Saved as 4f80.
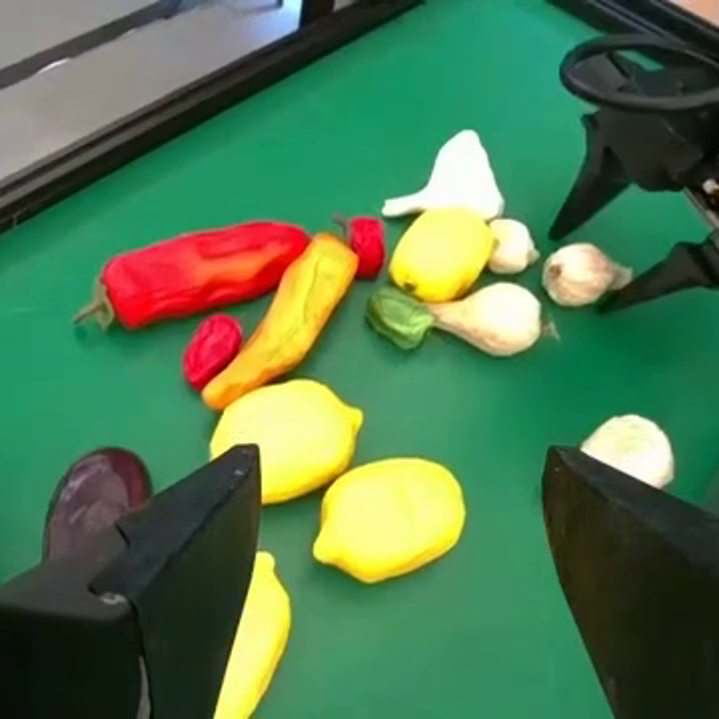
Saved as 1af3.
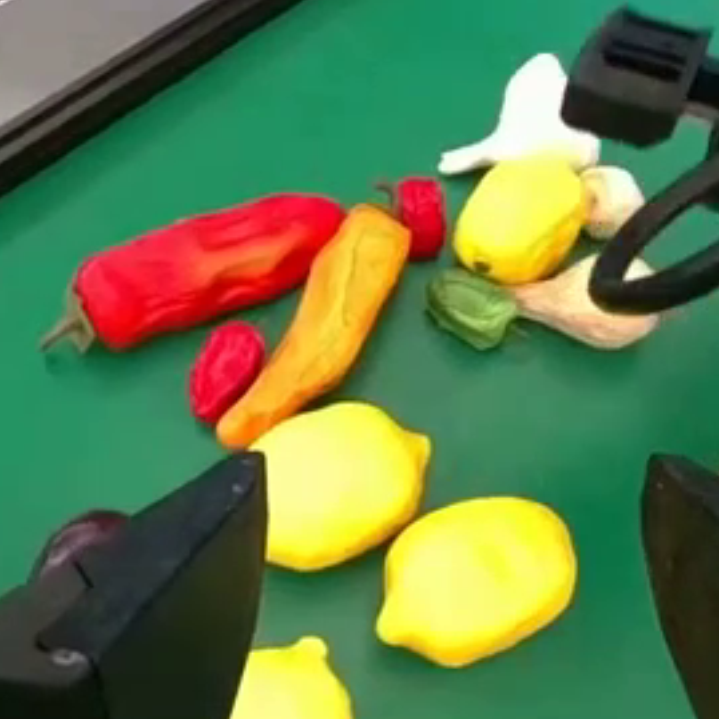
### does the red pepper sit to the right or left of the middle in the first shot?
left

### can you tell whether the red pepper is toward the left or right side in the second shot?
left

